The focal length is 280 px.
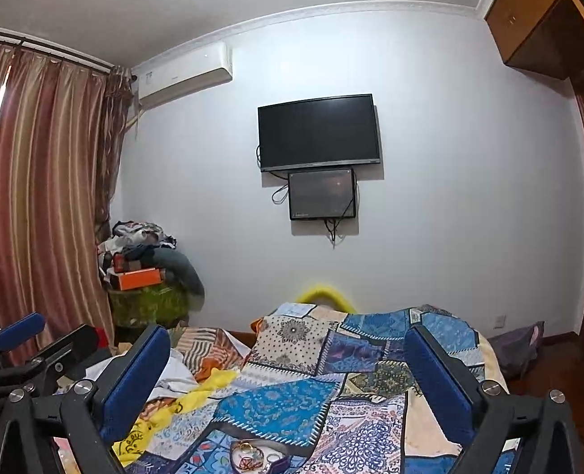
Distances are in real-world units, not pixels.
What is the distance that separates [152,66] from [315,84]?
150.5 centimetres

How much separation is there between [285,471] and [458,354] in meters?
0.655

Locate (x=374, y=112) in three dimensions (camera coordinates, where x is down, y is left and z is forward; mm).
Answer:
(-752, -498, 1502)

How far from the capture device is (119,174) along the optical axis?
2.119 metres

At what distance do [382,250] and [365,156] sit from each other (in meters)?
0.571

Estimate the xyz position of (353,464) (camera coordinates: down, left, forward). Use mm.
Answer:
(334, -95, 300)

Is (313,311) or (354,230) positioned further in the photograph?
(354,230)

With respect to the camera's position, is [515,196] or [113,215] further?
[113,215]

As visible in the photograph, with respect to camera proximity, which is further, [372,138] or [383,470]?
[372,138]

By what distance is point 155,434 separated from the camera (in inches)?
16.90

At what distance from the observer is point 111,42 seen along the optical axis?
4.890 ft

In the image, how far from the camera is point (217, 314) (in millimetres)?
1949

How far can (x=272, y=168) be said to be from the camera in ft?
5.528

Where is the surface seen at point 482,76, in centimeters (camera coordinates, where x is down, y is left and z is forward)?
(-111.4, -130.5, 132.5)

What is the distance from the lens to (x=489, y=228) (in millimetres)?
1423

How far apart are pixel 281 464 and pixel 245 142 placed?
179.5cm

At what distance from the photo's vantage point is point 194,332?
1.273 metres

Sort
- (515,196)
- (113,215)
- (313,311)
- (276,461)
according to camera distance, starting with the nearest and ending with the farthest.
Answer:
(276,461)
(313,311)
(515,196)
(113,215)

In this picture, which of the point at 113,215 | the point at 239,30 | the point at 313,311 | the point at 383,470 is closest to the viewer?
the point at 383,470

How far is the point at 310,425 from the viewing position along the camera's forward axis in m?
0.447

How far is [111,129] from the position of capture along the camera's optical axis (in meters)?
1.894

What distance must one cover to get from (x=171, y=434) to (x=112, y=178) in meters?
2.225

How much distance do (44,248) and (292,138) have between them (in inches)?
71.34
